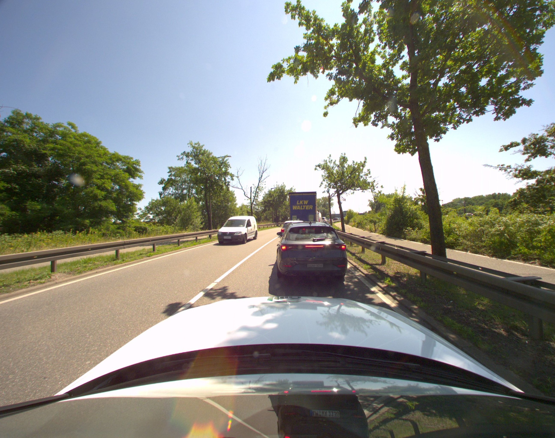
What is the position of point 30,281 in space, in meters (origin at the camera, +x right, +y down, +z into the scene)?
(-6.05, 1.51, 5.00)

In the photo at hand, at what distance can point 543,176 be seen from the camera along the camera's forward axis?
32.0 ft

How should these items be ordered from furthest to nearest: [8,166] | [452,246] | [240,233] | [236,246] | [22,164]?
[22,164] → [8,166] → [240,233] → [236,246] → [452,246]

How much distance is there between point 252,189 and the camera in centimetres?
2836

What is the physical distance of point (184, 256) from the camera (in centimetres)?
888

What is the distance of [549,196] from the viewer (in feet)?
33.3

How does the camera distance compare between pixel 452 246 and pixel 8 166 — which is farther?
pixel 8 166

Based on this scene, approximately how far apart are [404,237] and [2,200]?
2765 centimetres

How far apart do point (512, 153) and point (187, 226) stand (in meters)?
28.6

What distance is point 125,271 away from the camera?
6.19 metres

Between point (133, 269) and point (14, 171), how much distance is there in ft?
65.1

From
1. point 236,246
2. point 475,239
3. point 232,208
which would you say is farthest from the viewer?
point 232,208

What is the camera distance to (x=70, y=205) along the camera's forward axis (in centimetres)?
1825

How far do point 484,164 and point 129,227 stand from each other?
94.4 feet

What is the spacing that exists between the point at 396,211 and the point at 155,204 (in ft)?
99.8

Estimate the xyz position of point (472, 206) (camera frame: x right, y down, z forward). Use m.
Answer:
(8.93, -0.50, 9.72)

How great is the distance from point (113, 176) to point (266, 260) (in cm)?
2137

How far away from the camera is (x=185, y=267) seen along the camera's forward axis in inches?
263

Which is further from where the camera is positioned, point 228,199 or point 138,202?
point 228,199

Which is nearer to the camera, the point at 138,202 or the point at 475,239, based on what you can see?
the point at 475,239

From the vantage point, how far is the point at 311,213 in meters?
19.4

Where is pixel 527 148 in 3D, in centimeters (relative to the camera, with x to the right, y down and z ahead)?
(1283, -354, 1082)

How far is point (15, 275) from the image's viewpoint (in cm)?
563
